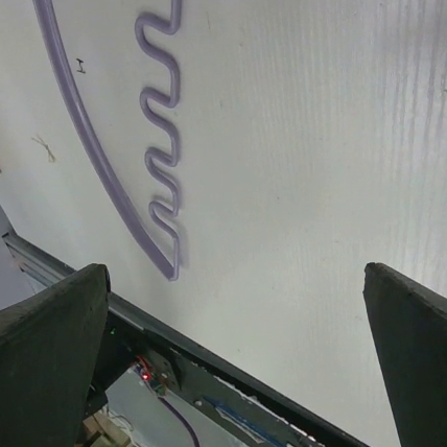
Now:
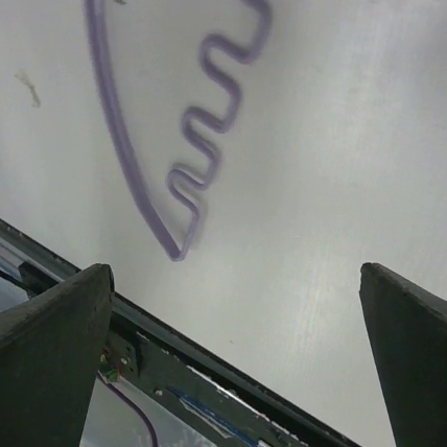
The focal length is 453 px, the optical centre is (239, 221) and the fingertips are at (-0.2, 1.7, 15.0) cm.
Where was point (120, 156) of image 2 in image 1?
[110, 192]
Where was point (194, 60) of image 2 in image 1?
[140, 109]
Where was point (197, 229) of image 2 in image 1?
[182, 251]
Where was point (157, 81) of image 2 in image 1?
[122, 130]
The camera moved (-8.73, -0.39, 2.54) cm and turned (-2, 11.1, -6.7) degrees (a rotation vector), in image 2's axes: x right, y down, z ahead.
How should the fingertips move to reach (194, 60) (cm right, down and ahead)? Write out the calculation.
Match in image 1: (140, 109)
Lens distortion: small
With the camera's turn undone = (140, 109) rotated by (2, -11.1, 6.7) degrees = (58, 68)
Parallax in x = 58 − 194 = -136 px
Pixels from centre = 58 − 239 = -181 px
Depth = (focal length × move right − pixels from centre × move ahead) / parallax = (453 × (-8.73) − (-181) × 2.54) / (-136) = (-3954.69 − (-459.74)) / (-136) = -3494.95 / (-136) = 25.7 cm
Right of the camera = (x − centre x) × depth / focal length = (194 − 239) × 25.7 / 453 = -2.6 cm
Down from the camera = (y − centre y) × depth / focal length = (60 − 221) × 25.7 / 453 = -9.1 cm
Offset = (right, down, depth) − fingertips = (-2.6, -9.1, 25.7) − (-0.2, 1.7, 15.0) = (-2.4, -10.8, 10.7) cm
Between the fingers? no
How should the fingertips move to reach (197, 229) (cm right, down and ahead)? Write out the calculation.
Match in image 1: (182, 251)
Lens distortion: small
With the camera's turn undone = (182, 251) rotated by (2, -11.1, 6.7) degrees = (87, 224)
Parallax in x = 87 − 197 = -110 px
Pixels from centre = 87 − 239 = -152 px
Depth = (focal length × move right − pixels from centre × move ahead) / parallax = (453 × (-8.73) − (-152) × 2.54) / (-110) = (-3954.69 − (-386.08)) / (-110) = -3568.61 / (-110) = 32.4 cm
Right of the camera = (x − centre x) × depth / focal length = (197 − 239) × 32.4 / 453 = -3.0 cm
Down from the camera = (y − centre y) × depth / focal length = (229 − 221) × 32.4 / 453 = 0.6 cm
Offset = (right, down, depth) − fingertips = (-3.0, 0.6, 32.4) − (-0.2, 1.7, 15.0) = (-2.8, -1.1, 17.4) cm
Between the fingers? no
